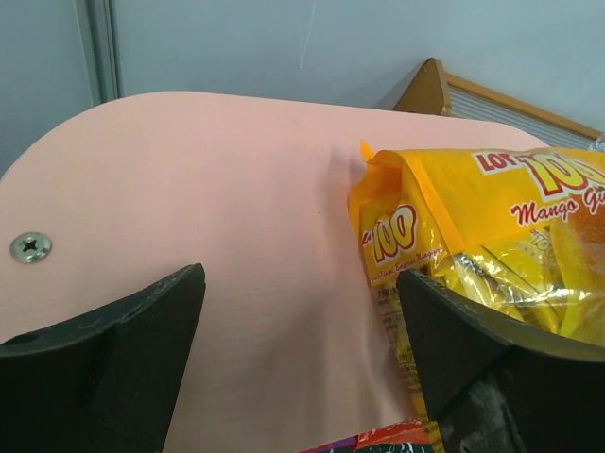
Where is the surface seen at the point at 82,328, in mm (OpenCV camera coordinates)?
(-49, 22, 81)

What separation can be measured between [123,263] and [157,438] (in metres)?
0.07

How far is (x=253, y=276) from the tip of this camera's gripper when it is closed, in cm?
2.4

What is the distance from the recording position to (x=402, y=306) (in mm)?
148

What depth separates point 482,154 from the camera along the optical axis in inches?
6.23

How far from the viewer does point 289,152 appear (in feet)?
0.68

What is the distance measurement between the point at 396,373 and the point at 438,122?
7.25 inches

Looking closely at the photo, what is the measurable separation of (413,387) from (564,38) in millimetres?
470

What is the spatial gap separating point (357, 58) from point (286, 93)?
106 millimetres

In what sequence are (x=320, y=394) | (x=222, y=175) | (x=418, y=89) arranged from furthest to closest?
(x=418, y=89) > (x=222, y=175) > (x=320, y=394)

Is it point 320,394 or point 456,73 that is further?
point 456,73

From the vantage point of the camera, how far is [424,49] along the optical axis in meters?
0.44

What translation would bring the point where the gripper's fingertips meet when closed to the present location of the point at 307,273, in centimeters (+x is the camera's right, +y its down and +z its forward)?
(0.4, 0.1, 2.3)

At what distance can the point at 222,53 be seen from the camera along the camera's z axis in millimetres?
453

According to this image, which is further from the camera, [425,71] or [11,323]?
[425,71]

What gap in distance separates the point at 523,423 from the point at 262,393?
0.09m

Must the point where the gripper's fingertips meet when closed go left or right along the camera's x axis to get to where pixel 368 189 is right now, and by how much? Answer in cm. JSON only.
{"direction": "right", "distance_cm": 3.4}

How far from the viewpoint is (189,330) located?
138 mm

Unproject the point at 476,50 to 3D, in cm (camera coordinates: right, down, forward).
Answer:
(20.9, -21.7, 44.0)

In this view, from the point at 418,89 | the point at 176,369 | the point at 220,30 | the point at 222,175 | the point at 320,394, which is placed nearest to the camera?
the point at 176,369

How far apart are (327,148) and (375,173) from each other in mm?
51

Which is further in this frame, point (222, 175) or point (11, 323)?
point (222, 175)

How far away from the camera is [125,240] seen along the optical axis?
0.500ft

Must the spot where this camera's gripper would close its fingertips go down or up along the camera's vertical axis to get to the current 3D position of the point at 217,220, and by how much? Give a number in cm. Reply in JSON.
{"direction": "up", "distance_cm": 2.4}

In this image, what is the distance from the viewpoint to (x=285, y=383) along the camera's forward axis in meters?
0.14

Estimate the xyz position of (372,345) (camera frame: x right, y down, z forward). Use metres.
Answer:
(0.031, 0.052, 0.164)

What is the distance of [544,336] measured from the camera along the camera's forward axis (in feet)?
0.27
